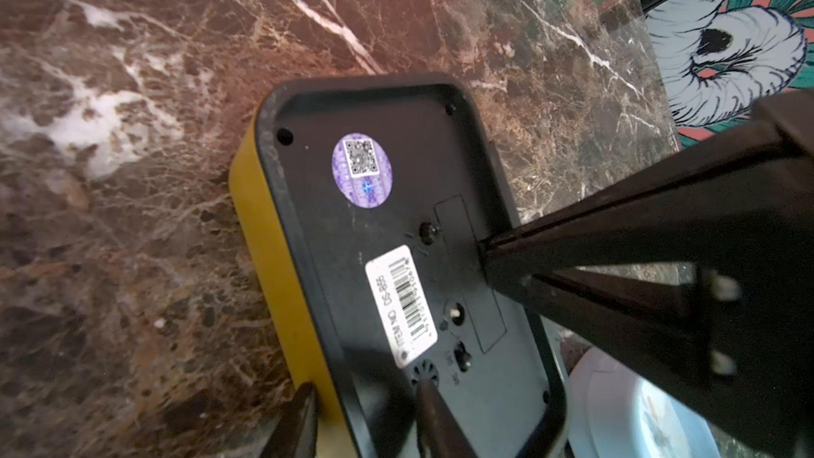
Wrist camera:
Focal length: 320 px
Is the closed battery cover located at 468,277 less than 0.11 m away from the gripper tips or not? yes
